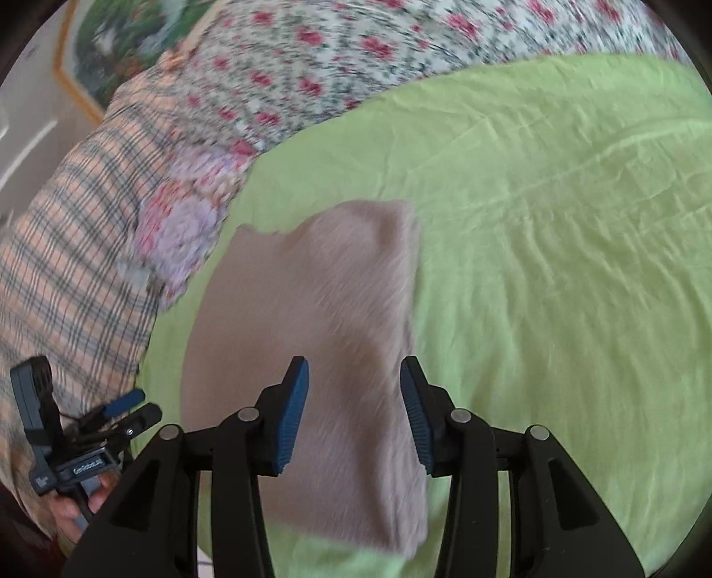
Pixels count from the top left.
(1) Compute the depth of the surface at [199, 391] in camera coordinates.
Solution: 0.20 m.
(2) Tell me how far into the scene the surface at [228, 91] sits, measured from the camera.
Solution: 0.44 m.
(3) Which object, the surface at [347, 372] or the surface at [322, 178], has more distance to the camera?
Solution: The surface at [322, 178].
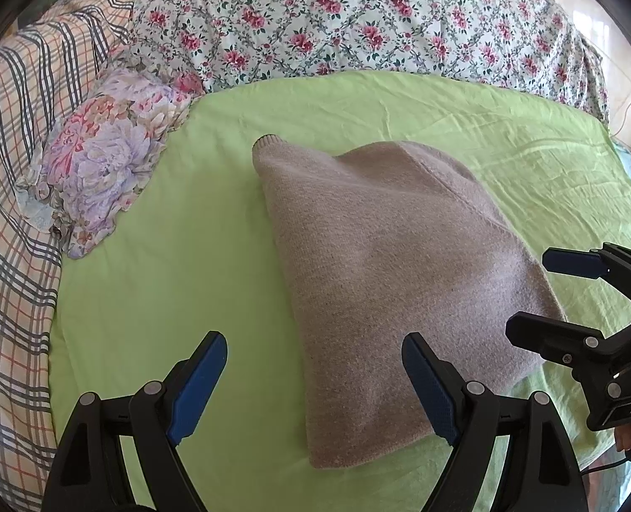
(4) Compute the depth of the surface at [294, 57] in camera coordinates.
Solution: 0.42 m.
(5) Tell me how far into the scene the surface at [292, 74] sits, measured from the camera.
Solution: 0.45 m.
(6) Which object, the surface at [173, 392] or the surface at [510, 256], has more distance to the camera?
Solution: The surface at [510, 256].
